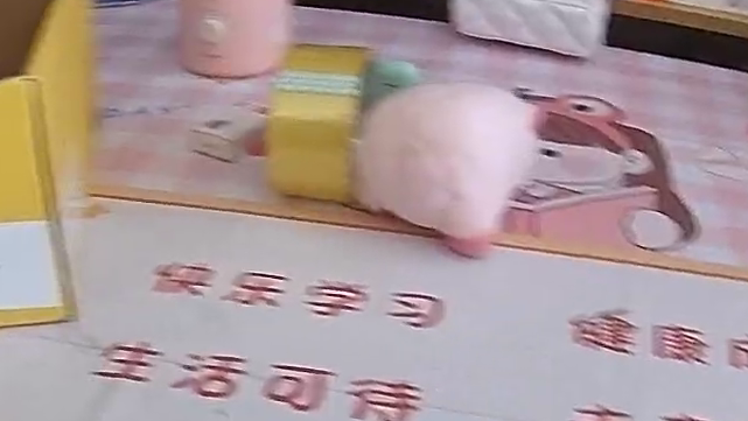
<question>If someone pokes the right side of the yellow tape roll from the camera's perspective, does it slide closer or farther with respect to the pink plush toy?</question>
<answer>Farther</answer>
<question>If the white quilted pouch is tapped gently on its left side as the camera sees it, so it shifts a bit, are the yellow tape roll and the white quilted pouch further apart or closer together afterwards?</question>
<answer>Further apart</answer>
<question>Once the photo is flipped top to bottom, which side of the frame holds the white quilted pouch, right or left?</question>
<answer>Right</answer>
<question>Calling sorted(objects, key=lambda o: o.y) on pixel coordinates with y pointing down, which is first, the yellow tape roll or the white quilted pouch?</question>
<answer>The white quilted pouch</answer>
